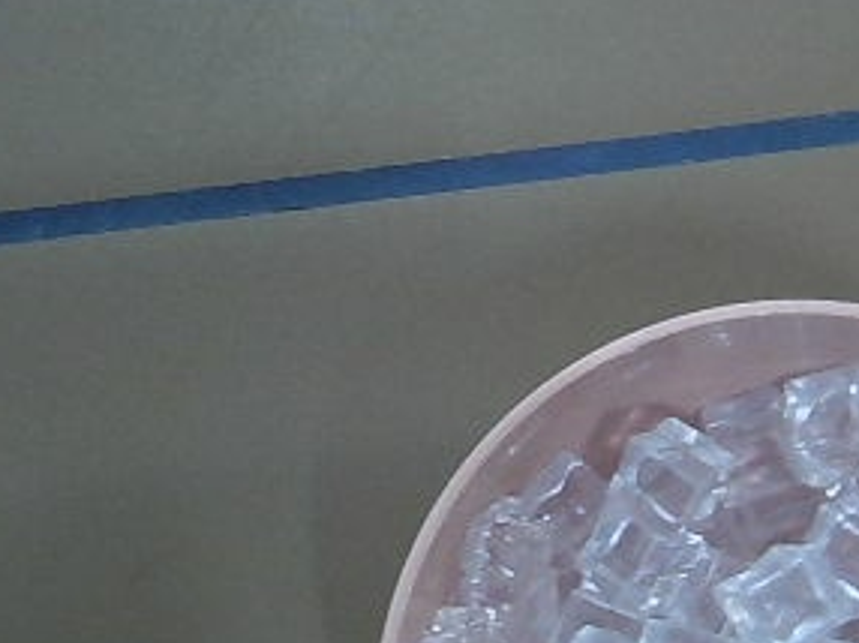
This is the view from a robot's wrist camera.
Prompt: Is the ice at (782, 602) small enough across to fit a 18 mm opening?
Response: No

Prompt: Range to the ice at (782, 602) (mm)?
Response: 367 mm

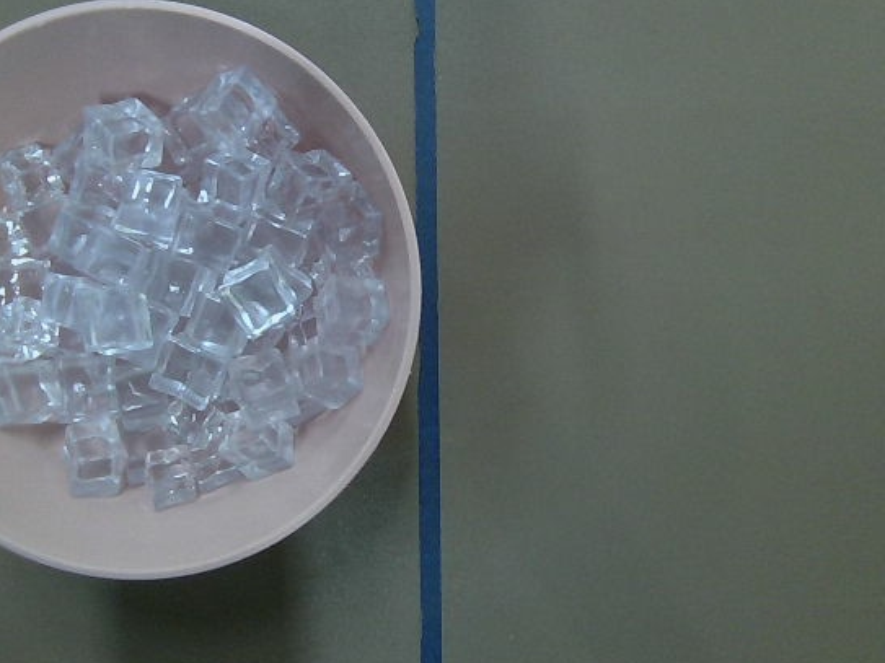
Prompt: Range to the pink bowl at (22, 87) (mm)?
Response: 283 mm

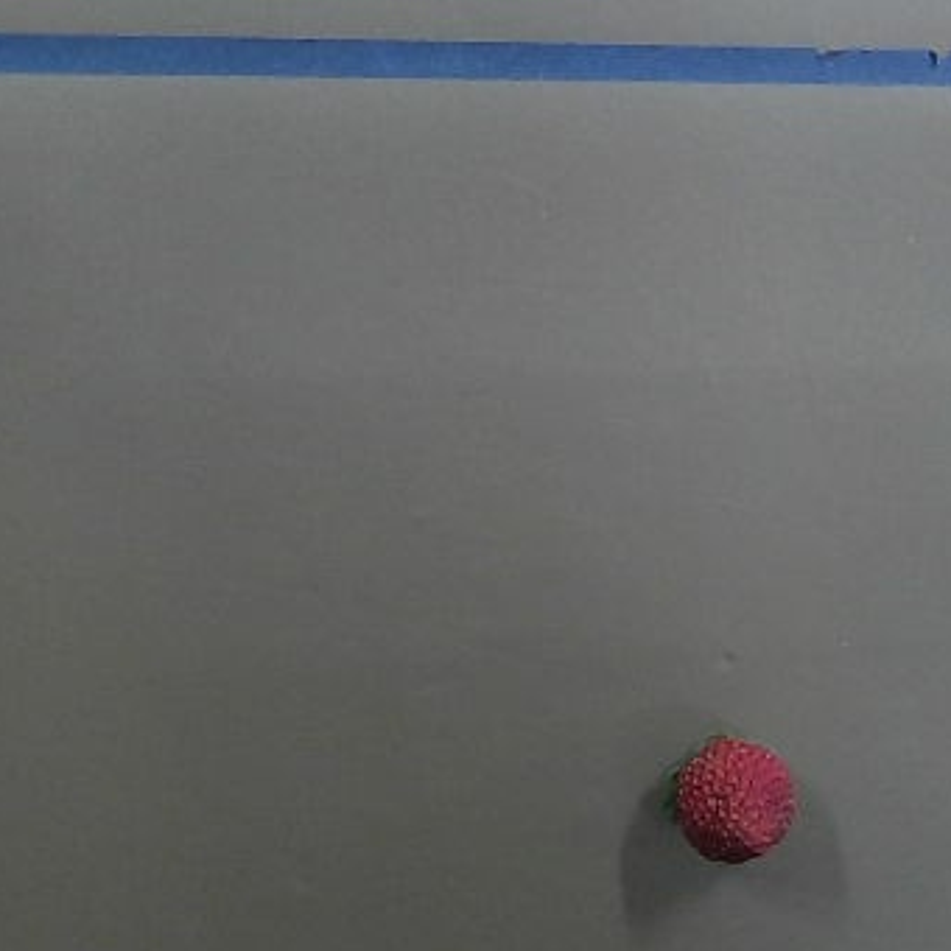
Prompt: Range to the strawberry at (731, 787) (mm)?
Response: 319 mm

